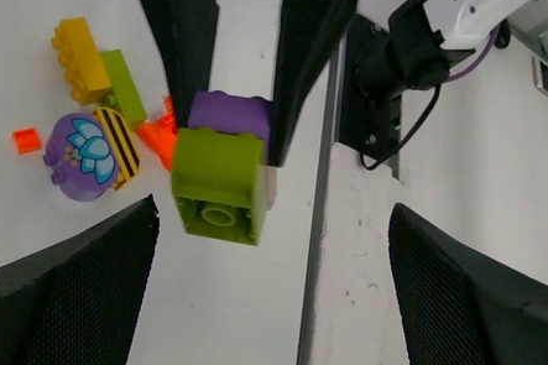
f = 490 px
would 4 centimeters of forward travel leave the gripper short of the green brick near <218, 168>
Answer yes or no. no
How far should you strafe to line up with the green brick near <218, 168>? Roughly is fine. 2 centimeters left
